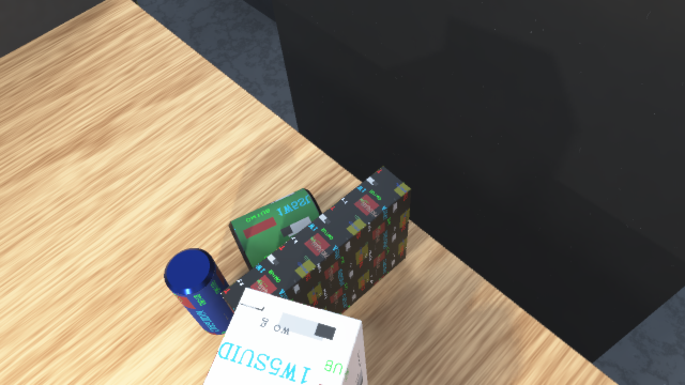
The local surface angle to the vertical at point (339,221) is 90 deg.
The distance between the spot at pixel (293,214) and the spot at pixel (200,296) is 6.1 inches.
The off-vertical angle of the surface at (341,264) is 0 deg.
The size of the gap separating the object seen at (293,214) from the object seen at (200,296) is 1.2 inches.
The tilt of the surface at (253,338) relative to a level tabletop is 0 deg.
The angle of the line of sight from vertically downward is 34 deg.
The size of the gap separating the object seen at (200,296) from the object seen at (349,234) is 1.3 inches.
